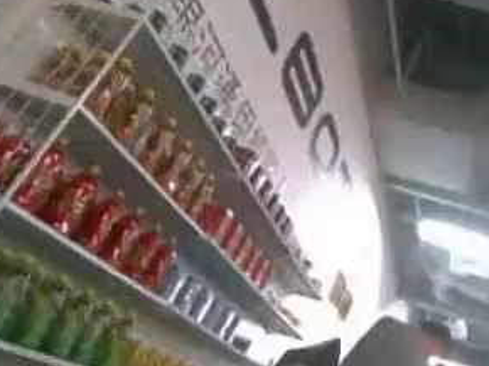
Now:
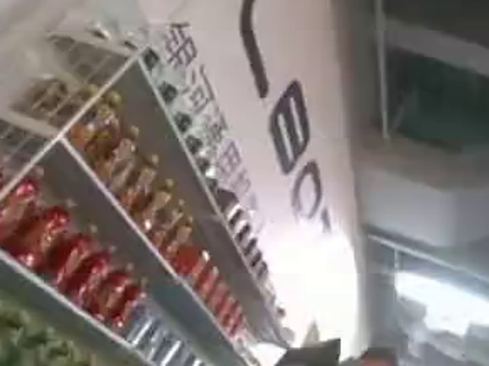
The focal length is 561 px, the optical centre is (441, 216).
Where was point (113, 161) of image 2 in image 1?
[133, 126]
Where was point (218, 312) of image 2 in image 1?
[246, 267]
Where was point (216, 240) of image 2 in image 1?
[239, 198]
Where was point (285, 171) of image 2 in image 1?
[301, 125]
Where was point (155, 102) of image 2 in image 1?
[168, 66]
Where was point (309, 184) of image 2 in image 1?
[326, 137]
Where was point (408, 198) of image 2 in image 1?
[426, 144]
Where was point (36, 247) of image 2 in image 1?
[69, 213]
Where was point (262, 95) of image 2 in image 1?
[272, 49]
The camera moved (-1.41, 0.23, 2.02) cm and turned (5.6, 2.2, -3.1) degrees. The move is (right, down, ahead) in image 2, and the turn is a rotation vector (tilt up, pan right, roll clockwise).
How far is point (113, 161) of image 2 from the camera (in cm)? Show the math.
In image 1: (133, 126)
Lens distortion: small
Without the rotation = (133, 126) rotated by (-5.6, -2.2, 3.1) degrees = (112, 163)
Parallax in y = 163 - 161 = 2 px, too small to triangulate
Depth ≈ 183.0 cm
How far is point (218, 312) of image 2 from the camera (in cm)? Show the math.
In image 1: (246, 267)
Lens distortion: small
Without the rotation = (246, 267) rotated by (-5.6, -2.2, 3.1) degrees = (215, 313)
Parallax in x = 215 - 218 = -3 px, too small to triangulate
Depth ≈ 287.0 cm
